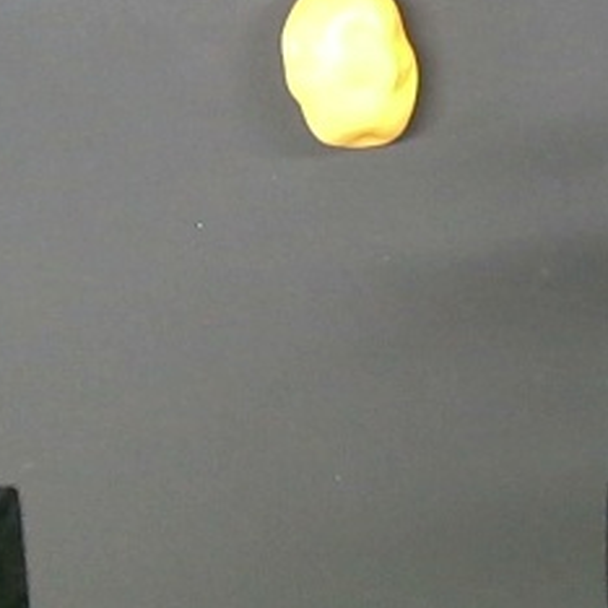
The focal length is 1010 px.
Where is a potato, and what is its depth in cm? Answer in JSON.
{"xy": [352, 61], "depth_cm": 51.1}
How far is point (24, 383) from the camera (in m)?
0.615
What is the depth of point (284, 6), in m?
0.556
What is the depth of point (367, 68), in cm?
51.1
